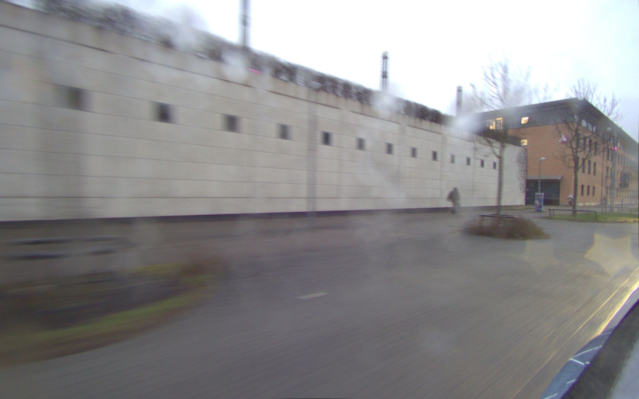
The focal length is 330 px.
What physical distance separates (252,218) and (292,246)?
5.58m

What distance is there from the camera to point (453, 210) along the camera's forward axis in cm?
2062

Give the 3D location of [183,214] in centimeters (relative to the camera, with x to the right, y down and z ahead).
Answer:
(-455, 62, 1141)

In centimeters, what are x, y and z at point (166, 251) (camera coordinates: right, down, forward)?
(-291, 105, 644)

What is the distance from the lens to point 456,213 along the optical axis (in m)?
19.8

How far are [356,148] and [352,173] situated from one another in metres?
1.22

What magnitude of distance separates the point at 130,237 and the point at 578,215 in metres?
23.6

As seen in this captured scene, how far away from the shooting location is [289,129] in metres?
14.1

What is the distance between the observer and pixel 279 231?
9.64 metres

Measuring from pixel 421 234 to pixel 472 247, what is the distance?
2.01 m

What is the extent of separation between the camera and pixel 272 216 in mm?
13535

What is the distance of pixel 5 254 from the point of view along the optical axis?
564 centimetres

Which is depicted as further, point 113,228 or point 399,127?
point 399,127

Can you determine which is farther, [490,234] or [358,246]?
[490,234]

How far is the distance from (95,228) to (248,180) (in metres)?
5.54

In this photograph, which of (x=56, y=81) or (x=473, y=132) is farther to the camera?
(x=473, y=132)

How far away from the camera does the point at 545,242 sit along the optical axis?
9713mm

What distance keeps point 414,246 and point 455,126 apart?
17510 millimetres

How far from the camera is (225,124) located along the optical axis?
1224cm

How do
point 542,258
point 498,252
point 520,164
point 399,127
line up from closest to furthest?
point 542,258 → point 498,252 → point 399,127 → point 520,164

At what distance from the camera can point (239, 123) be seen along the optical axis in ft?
41.4

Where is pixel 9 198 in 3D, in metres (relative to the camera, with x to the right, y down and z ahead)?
(-7.87, 0.06, 8.49)

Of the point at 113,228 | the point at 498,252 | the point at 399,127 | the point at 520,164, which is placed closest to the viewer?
the point at 498,252
